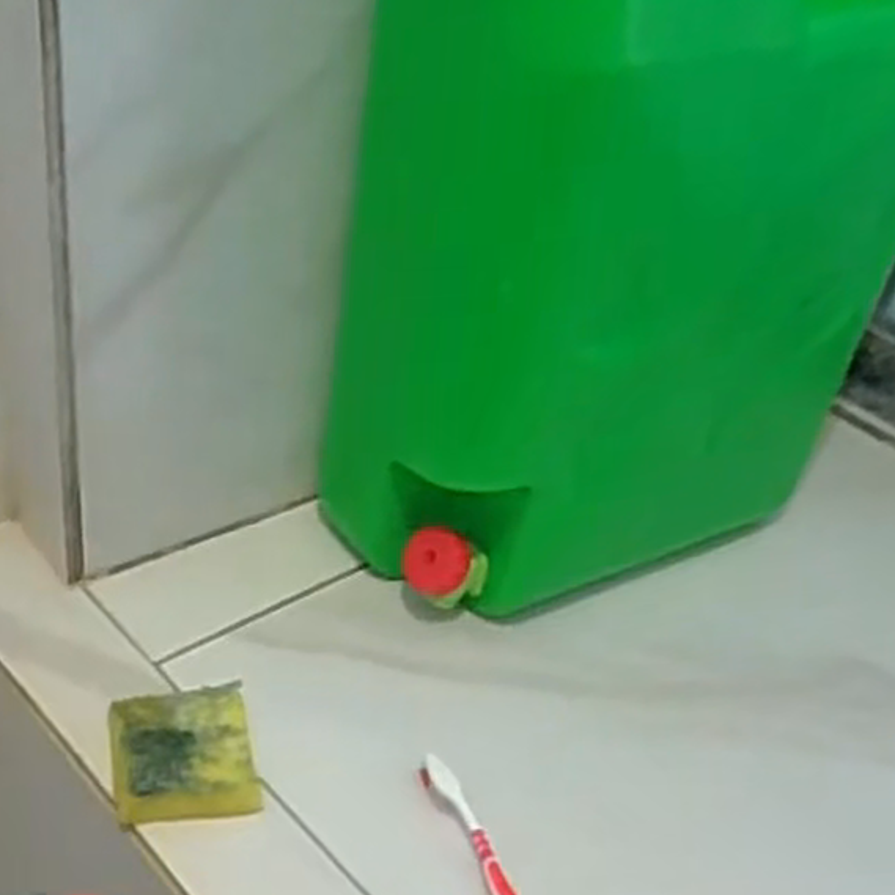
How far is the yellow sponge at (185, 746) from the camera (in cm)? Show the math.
Opposite edges: (110, 769), (253, 749)
True span: about 7.5 cm
Apparent span = sqrt((253 - 110)^2 + (769 - 749)^2) = 144 px
Focal length: about 1250 px
Depth = focal length * true span / apparent span = 1250 * 7.5 / 144 = 65.1 cm
